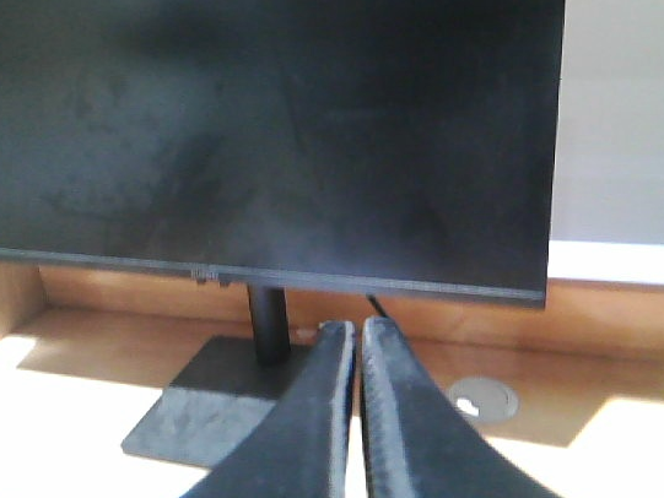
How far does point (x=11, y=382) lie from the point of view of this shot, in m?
0.677m
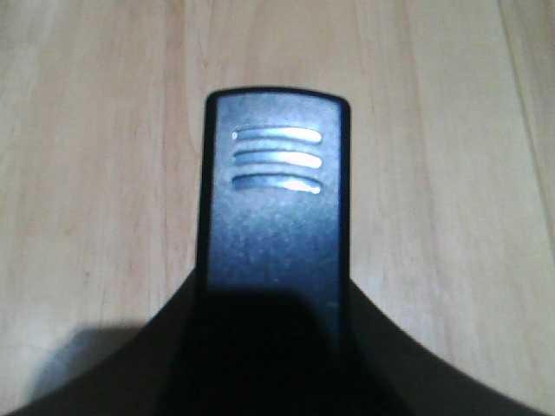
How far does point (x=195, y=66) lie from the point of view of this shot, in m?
0.197m
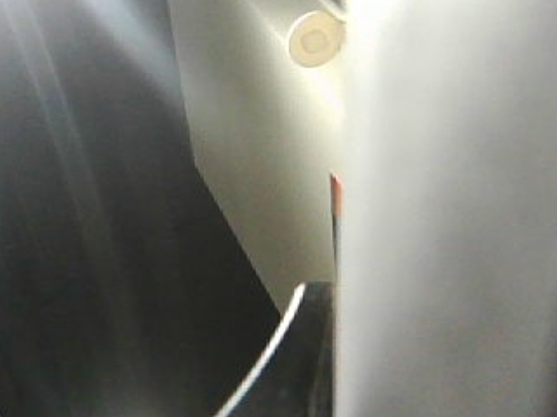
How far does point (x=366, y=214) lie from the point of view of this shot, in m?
0.076m
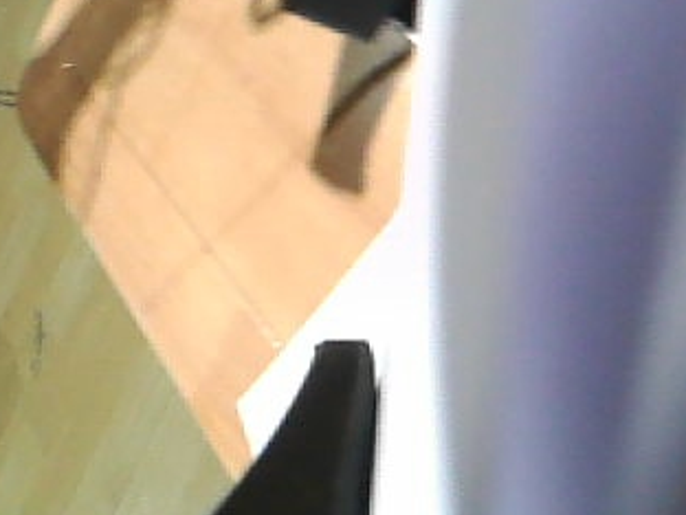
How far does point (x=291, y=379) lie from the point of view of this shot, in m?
0.290m
